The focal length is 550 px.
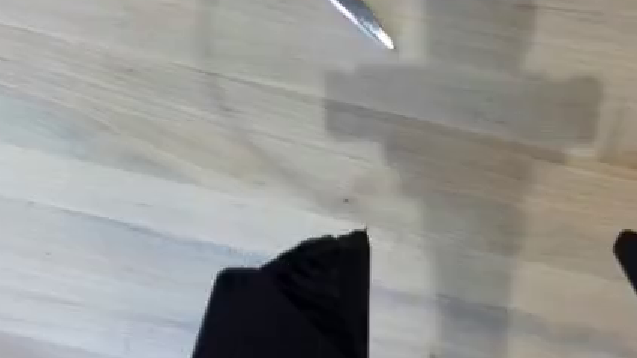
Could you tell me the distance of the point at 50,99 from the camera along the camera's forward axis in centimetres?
44.3

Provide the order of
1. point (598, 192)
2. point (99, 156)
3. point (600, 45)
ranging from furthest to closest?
1. point (99, 156)
2. point (598, 192)
3. point (600, 45)

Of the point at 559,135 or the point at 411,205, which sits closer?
the point at 559,135

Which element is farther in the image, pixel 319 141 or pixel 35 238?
pixel 35 238

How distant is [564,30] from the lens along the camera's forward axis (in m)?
0.36

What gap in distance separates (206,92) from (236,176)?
0.222ft

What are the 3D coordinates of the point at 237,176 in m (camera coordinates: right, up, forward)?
(-0.063, 0.002, 0.438)

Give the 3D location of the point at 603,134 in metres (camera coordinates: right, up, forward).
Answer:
(0.207, 0.033, 0.381)

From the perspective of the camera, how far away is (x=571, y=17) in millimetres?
361

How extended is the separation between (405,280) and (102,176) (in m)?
0.26

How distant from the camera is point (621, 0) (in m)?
0.35

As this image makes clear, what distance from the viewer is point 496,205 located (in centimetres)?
41.0

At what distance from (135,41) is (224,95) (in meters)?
0.07

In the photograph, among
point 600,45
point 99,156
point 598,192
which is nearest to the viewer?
point 600,45

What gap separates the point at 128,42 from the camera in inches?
16.48

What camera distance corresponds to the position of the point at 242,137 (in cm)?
42.7

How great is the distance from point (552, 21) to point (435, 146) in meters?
0.12

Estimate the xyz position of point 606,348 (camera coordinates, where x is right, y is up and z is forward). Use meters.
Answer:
(0.242, -0.142, 0.433)

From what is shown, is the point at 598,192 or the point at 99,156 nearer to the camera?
the point at 598,192

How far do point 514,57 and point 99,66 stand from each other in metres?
0.30

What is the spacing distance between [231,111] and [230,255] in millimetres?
121

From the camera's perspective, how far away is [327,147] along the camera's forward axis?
1.372 feet

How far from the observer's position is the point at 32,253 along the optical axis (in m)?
0.49
